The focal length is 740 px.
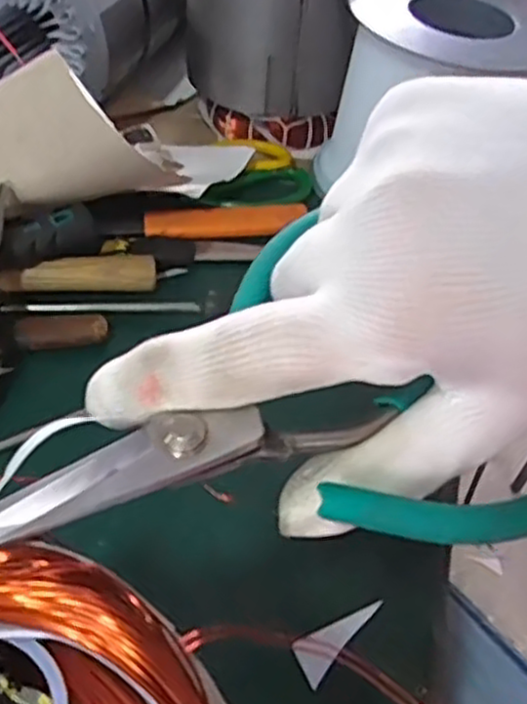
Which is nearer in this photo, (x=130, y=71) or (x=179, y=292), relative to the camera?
(x=179, y=292)

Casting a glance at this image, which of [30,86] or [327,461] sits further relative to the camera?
[30,86]

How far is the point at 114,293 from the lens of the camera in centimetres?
47.9

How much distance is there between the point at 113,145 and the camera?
17.59 inches

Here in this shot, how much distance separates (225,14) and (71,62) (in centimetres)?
12.8

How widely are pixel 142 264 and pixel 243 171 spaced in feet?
0.48

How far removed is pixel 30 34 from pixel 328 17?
23.5 cm

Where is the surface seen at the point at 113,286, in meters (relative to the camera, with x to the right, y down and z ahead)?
(-0.098, -0.043, 0.479)

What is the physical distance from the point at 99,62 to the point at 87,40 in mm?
18

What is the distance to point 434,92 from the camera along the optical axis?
17.9 cm

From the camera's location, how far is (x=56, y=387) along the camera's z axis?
1.492 ft

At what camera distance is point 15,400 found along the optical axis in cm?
43.8

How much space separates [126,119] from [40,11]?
0.13m

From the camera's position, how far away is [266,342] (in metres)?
0.17

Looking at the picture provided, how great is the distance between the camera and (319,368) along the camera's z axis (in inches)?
6.58

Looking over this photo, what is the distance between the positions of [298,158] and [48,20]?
0.769ft

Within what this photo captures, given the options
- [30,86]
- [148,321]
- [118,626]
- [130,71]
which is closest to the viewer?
[118,626]

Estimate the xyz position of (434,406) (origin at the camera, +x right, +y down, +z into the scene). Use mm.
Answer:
(41, 13, 184)

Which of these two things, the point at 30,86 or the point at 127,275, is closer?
the point at 30,86

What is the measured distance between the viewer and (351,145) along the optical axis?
57.5 centimetres

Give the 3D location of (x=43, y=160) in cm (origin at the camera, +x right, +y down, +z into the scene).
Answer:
(-13.7, -11.9, 44.9)

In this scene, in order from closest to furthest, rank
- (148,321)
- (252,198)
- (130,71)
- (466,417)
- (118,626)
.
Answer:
(118,626) < (466,417) < (148,321) < (252,198) < (130,71)

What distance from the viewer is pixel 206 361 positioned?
0.572 feet
